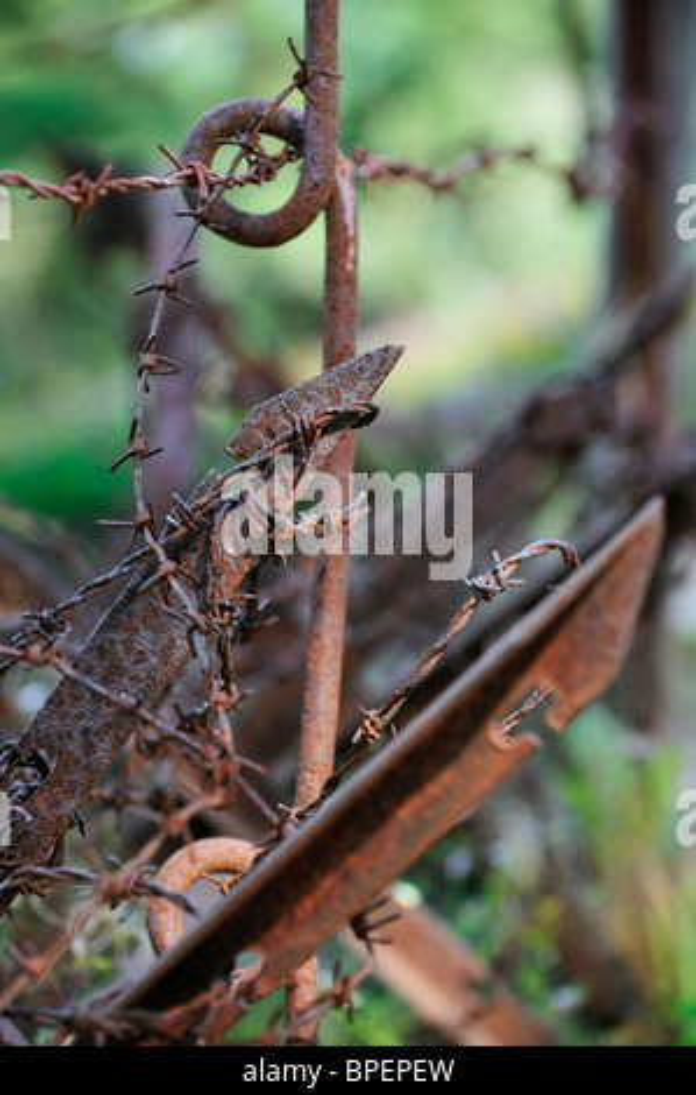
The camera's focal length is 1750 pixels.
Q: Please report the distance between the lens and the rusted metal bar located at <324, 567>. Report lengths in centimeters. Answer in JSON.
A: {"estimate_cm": 76.0}
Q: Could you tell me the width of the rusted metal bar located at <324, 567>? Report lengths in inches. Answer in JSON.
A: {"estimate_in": 0.5}
